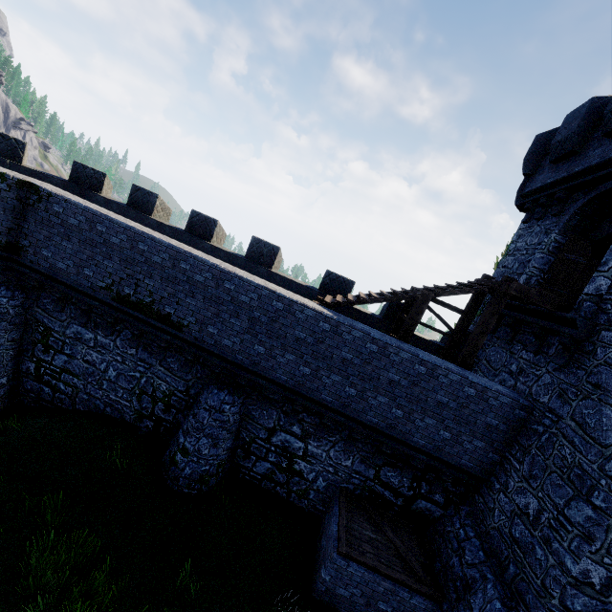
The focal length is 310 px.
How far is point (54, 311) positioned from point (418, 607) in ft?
46.6

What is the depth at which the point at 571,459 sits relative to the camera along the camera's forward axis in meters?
6.89

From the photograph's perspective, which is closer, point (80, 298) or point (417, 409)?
point (417, 409)

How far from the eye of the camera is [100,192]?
14.0 m

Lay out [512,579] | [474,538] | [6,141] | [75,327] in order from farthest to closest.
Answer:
[6,141] > [75,327] > [474,538] > [512,579]

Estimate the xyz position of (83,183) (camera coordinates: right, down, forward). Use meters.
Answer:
(-10.01, -5.53, 13.78)

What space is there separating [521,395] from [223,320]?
9.31 metres

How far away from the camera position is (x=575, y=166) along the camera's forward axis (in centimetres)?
1076

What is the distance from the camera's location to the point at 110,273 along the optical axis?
384 inches

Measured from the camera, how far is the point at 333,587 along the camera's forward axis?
8.00 meters

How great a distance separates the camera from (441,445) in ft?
29.7

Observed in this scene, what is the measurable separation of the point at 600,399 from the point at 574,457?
1426 millimetres

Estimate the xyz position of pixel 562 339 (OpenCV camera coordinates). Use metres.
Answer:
(6.82, 0.90, 8.12)

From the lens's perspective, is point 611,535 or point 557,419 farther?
point 557,419

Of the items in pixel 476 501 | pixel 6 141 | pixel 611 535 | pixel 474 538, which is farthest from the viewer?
pixel 6 141

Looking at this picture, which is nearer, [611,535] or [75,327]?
[611,535]

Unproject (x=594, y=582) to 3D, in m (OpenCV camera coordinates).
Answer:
(5.52, 5.30, 5.86)

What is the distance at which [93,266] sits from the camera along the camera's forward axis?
9789 millimetres

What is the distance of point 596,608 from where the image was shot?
19.4ft

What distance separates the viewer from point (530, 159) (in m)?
13.7

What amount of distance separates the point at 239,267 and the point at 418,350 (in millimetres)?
8025

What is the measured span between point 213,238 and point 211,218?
2.84ft

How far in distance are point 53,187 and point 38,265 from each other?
2625 millimetres
